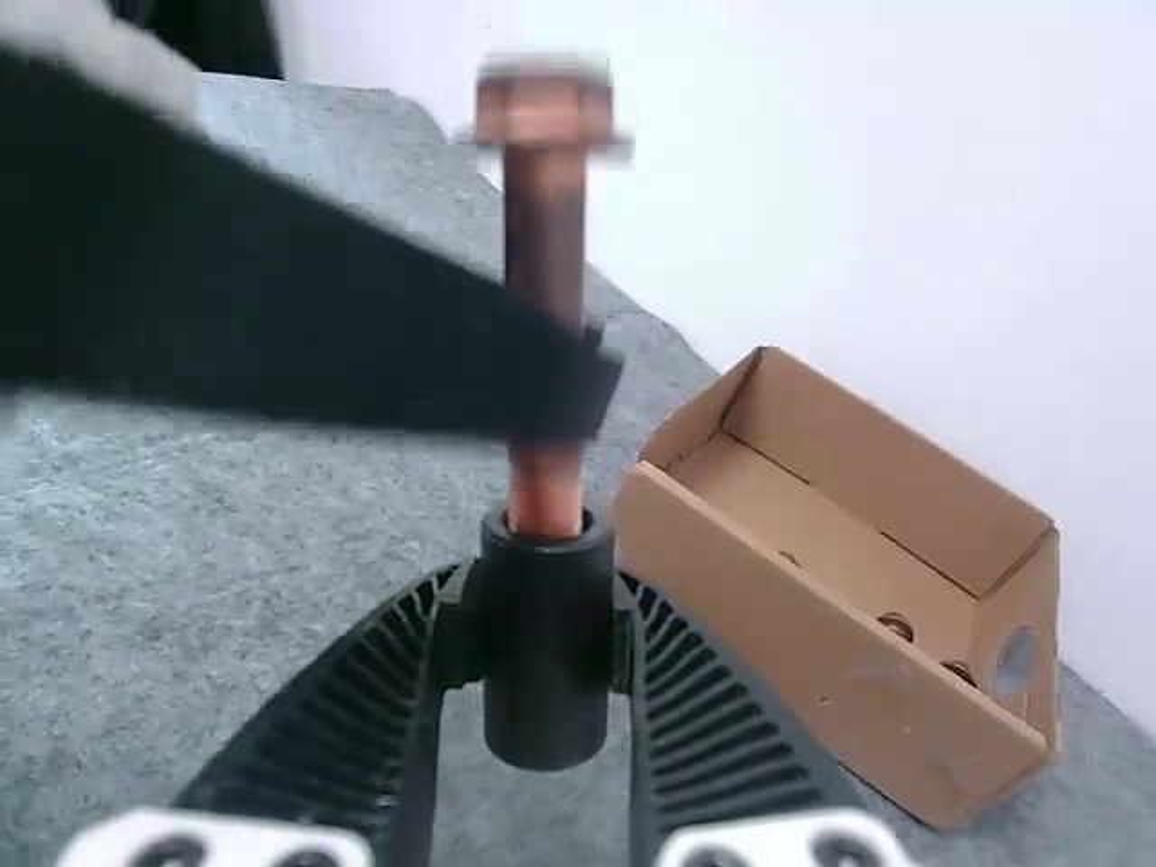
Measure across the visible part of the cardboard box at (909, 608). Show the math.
Real size ≈ 20.9 cm
Edge pixels: (683, 408), (1058, 740)
Size in pixels = sqrt((1058 - 683)^2 + (740 - 408)^2) = 501 px
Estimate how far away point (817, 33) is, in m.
0.489
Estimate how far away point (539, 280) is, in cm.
10.6
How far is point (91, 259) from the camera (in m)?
0.066
